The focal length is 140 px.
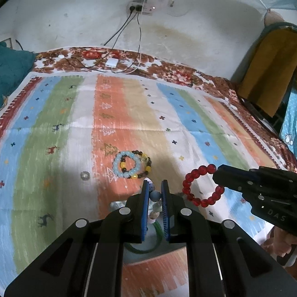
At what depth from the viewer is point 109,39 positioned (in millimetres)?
728

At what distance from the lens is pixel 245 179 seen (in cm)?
12.6

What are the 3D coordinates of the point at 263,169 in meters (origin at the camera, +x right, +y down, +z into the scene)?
(0.158, 0.028, 0.143)

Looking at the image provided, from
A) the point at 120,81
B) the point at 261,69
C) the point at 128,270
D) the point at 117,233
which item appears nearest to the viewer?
the point at 117,233

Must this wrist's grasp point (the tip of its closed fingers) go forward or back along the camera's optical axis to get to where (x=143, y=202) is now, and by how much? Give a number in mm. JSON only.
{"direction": "back", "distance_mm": 44}

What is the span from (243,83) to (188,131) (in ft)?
3.347

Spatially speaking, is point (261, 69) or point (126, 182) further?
point (261, 69)

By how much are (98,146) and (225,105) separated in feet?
3.132

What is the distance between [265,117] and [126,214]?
56.52 inches

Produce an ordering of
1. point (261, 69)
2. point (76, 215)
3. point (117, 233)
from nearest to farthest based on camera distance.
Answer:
point (117, 233)
point (76, 215)
point (261, 69)

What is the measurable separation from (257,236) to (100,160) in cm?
46.2

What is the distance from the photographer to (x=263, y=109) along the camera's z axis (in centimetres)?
82.2

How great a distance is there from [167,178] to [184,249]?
16.4 centimetres

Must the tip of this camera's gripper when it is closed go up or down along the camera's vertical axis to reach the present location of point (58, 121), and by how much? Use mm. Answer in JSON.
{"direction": "up", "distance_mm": 113}

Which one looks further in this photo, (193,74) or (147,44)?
(193,74)

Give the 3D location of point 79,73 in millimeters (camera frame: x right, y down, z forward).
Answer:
(-349, -372, 566)

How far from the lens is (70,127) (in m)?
0.332

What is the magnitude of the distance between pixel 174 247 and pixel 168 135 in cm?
31.3

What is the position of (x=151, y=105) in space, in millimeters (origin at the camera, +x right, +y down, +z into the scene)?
(10, -166, 528)

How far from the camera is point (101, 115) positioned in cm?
40.2

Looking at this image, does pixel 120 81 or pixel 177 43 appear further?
pixel 177 43

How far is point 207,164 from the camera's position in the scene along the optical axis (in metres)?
0.387

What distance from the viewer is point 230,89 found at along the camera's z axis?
40.61 inches

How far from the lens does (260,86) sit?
0.868 meters

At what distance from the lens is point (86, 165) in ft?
0.908

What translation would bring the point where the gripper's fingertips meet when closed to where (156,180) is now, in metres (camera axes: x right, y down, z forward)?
(0.013, 0.034, 0.175)

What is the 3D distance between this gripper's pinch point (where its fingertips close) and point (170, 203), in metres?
0.046
